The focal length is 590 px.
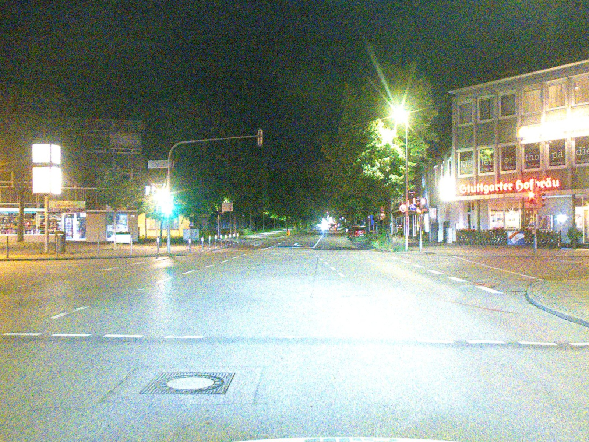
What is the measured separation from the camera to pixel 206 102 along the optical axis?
69411 mm

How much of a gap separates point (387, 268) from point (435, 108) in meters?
20.3

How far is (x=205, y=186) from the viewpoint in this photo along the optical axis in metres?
58.2

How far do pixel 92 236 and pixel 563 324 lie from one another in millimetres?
48523

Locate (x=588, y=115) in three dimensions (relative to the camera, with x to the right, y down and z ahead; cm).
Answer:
(1665, -571, 3294)

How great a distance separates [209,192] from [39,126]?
56.1 feet

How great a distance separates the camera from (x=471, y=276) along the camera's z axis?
18.6m

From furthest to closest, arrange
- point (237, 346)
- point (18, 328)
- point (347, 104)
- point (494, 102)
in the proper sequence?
1. point (347, 104)
2. point (494, 102)
3. point (18, 328)
4. point (237, 346)

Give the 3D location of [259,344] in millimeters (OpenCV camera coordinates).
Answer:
(-454, 1525, 7752)

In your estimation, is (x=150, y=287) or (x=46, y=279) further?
(x=46, y=279)

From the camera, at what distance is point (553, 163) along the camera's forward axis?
113 feet

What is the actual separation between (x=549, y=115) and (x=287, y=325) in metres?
30.9

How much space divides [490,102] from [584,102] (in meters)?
6.60

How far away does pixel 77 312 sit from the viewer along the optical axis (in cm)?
1038

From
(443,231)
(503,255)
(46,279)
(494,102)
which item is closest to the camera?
(46,279)

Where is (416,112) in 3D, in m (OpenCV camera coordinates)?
(8.04, -6.83, 38.95)

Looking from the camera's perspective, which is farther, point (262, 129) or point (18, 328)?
point (262, 129)

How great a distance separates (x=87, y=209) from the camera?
52.5 meters

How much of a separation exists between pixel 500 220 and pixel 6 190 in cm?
3930

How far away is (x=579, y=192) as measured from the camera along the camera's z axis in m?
33.1

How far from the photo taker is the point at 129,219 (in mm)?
53894

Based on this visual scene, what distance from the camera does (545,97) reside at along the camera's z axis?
3496 cm

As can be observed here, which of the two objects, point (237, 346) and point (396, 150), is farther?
point (396, 150)
